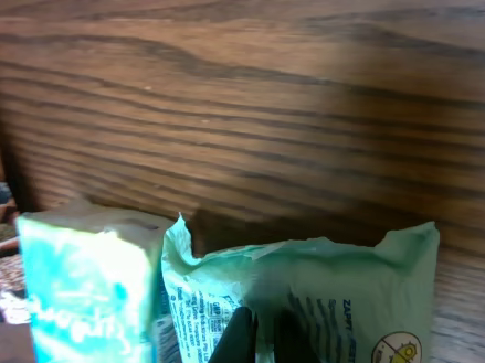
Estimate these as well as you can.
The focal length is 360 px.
> Q: in the tool frame, how should the end effector translate to align with the green packet located at (355, 290)? Use centimetres. Digits only. Use signs: + is right and up.
(1.8, 1.7)
